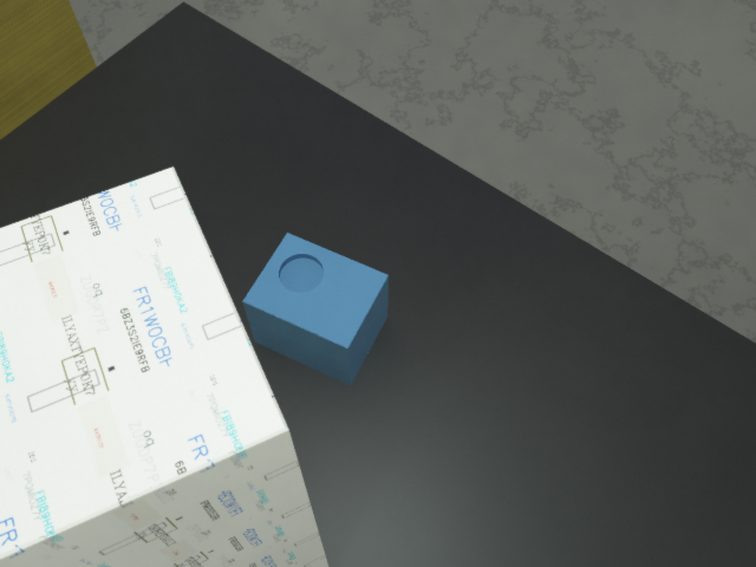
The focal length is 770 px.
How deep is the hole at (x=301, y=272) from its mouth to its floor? ~0.5cm
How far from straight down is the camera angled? ~30°
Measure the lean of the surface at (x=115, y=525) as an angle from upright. ~0°
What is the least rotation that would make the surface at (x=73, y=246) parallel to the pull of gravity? ~90°
